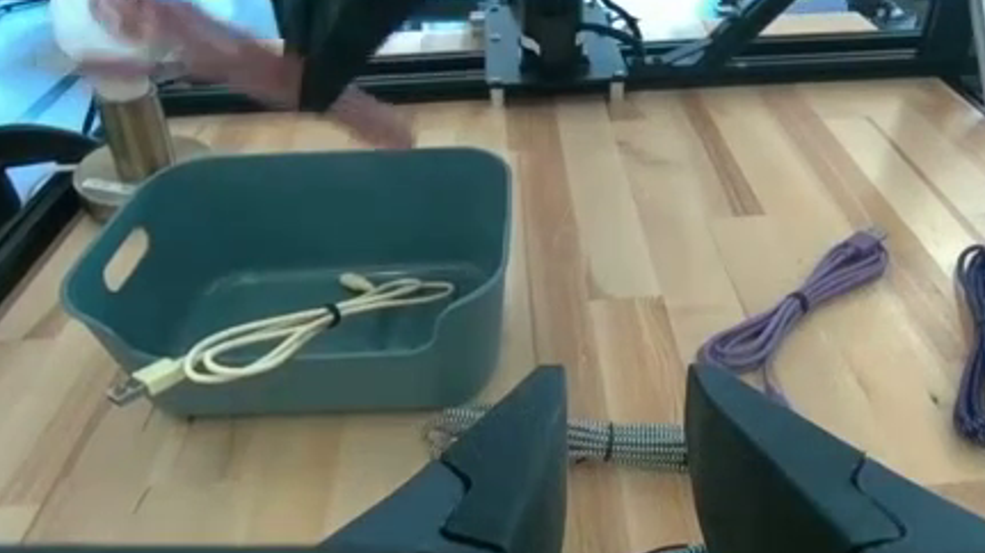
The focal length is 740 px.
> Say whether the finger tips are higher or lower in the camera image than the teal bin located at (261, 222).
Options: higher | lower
lower
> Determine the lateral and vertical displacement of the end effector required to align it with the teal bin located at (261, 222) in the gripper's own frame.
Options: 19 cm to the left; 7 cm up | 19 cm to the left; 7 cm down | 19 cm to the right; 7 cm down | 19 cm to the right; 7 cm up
19 cm to the left; 7 cm down
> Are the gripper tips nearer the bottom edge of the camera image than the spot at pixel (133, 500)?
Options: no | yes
no
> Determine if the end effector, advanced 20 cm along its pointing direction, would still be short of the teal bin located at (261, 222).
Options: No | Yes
Yes
